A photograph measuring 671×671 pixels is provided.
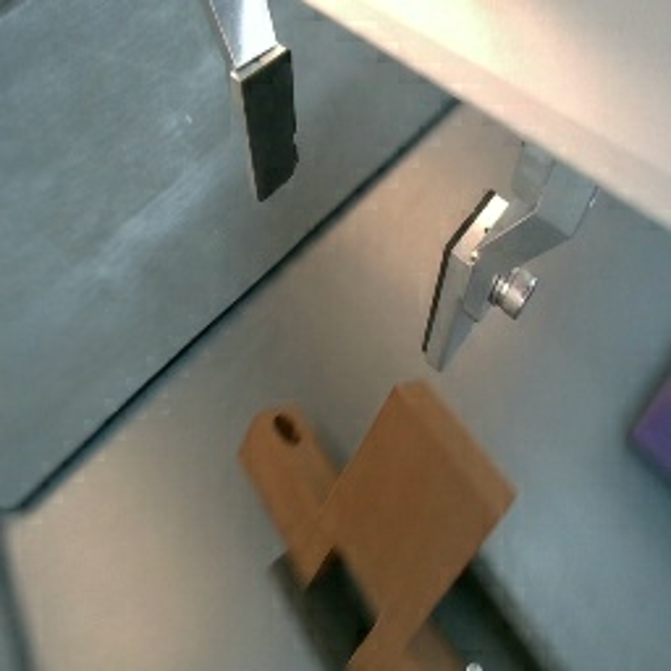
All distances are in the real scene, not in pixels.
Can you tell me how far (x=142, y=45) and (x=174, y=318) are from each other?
0.149 metres

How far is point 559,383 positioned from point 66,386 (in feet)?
1.124

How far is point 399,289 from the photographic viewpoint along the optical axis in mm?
318

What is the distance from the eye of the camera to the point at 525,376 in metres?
0.280

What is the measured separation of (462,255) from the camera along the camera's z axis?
0.103 m

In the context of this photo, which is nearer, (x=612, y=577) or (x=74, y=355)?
(x=612, y=577)

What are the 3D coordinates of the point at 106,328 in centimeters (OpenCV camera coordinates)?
(-16.1, -0.3, 29.4)

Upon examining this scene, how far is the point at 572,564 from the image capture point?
234 mm

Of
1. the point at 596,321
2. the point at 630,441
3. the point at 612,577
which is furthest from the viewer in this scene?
the point at 596,321

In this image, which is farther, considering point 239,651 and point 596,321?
point 596,321

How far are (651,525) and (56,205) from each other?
407 millimetres

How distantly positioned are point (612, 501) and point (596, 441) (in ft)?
0.093

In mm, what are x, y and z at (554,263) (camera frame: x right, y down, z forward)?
(173, -41, 310)

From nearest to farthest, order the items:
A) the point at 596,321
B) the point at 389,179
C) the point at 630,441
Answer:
the point at 630,441, the point at 596,321, the point at 389,179

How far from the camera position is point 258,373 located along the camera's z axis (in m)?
0.306

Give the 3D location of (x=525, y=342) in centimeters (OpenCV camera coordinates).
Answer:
(14.0, 0.4, 28.9)

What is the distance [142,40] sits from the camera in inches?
11.44

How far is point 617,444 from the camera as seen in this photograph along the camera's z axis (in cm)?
25.5

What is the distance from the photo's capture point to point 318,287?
32.9 centimetres

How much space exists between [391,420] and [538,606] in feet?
0.425

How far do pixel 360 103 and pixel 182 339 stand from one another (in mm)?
209

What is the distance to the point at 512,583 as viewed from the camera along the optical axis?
0.769 feet
